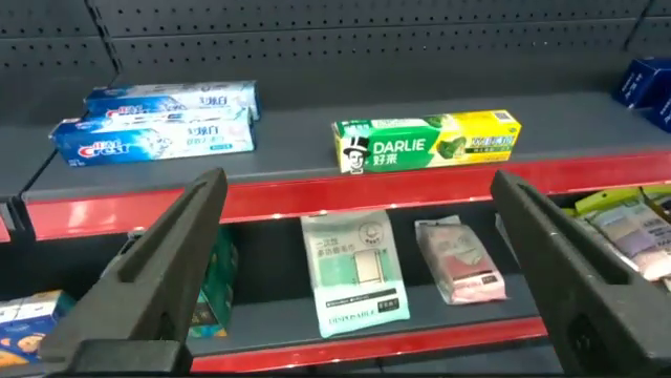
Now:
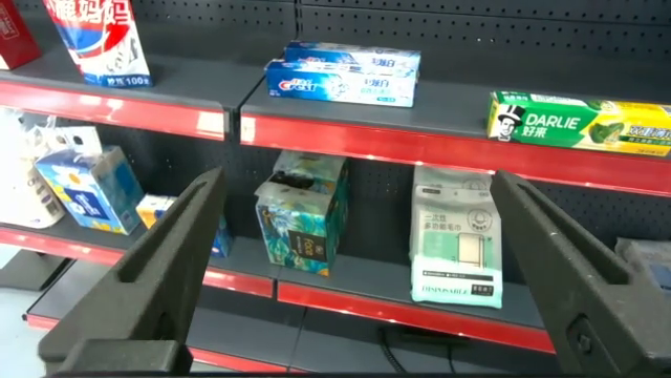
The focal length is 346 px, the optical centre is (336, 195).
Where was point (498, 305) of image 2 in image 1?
[406, 315]
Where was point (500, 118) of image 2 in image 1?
[346, 152]
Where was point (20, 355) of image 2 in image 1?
out of view
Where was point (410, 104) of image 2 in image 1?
[250, 147]
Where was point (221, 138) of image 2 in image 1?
[8, 238]
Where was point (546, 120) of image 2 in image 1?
[393, 146]
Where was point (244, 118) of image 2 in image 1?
[31, 207]
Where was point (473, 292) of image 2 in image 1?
[380, 310]
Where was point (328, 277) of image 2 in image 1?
[227, 337]
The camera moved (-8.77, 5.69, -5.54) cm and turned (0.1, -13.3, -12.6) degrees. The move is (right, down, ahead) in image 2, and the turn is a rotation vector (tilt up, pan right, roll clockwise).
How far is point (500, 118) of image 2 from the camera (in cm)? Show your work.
Match in image 1: (346, 152)
Lens distortion: small
With the camera's turn undone = (346, 152) rotated by (-0.1, 13.3, 12.6) degrees = (437, 163)
Shift in x = 437 - 500 = -63 px
Pixels from centre = 437 - 336 = 101 px
Depth = (focal length * move right - pixels from centre * move ahead) / shift = (346 * (-8.77) - 101 * (-5.54)) / (-63) = (-3034.42 - (-559.54)) / (-63) = -2474.88 / (-63) = 39.3 cm
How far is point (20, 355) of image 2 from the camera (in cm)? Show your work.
Match in image 1: out of view, so can't triangulate
Depth: about 106.6 cm
